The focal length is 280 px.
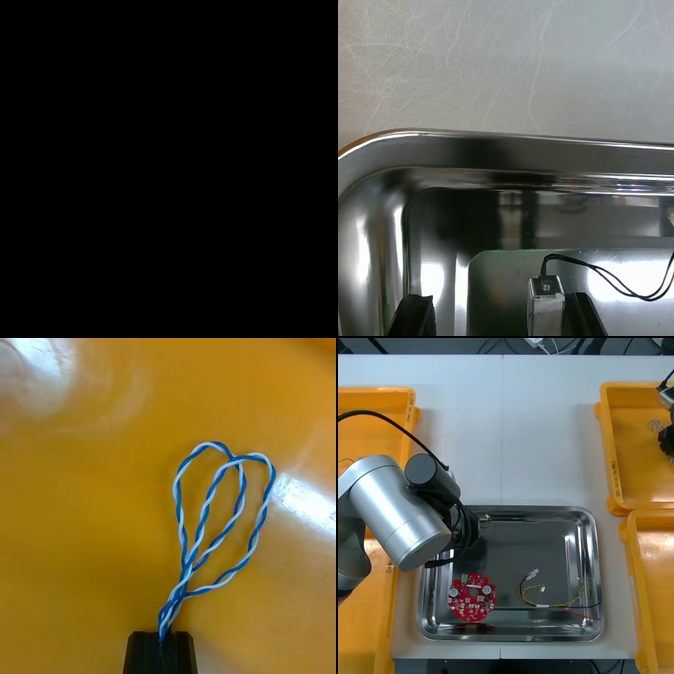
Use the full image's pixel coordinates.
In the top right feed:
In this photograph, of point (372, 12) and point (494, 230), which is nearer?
point (372, 12)

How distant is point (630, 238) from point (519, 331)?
7.7 cm

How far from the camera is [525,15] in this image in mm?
108

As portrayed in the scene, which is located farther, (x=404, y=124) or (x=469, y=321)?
(x=469, y=321)

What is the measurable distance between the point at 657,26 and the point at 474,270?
0.135 meters

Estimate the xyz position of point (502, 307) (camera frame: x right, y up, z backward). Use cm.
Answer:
(-0.2, -7.2, -14.0)

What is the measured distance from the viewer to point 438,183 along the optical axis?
11.8 centimetres

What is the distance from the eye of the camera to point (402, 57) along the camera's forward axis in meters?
0.106

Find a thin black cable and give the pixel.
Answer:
[618,283]

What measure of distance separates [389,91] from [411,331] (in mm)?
87

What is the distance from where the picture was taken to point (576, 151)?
91 mm

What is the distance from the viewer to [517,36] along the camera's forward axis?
0.110 m

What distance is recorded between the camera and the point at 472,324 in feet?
0.459

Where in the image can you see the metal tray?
(512, 140)

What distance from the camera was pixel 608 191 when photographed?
13.1 cm

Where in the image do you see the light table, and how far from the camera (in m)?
[506,40], 0.110 m

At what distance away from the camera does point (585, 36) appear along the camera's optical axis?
4.47 inches

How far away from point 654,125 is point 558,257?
7.7 cm

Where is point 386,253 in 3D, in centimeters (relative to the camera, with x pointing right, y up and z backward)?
(-5.3, -3.8, -11.9)
